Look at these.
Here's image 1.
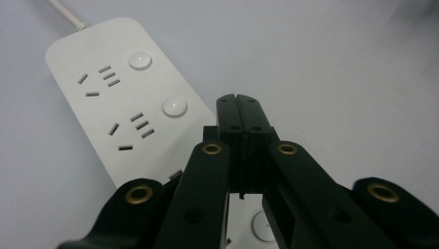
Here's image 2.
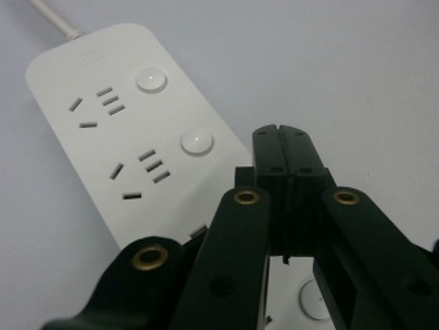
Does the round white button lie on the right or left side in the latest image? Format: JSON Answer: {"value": "left"}
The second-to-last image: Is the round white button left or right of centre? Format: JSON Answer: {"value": "left"}
